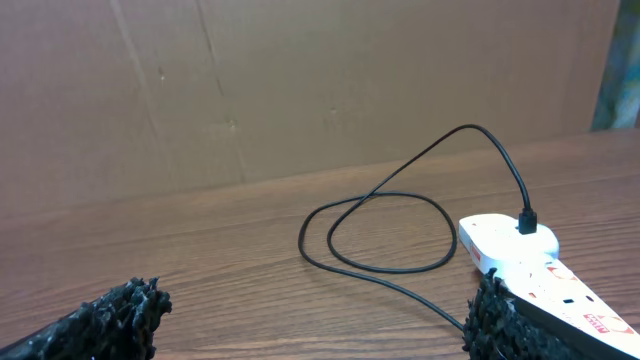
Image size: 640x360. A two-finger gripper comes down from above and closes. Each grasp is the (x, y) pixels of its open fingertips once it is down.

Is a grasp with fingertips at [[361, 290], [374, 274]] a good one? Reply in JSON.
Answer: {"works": true}

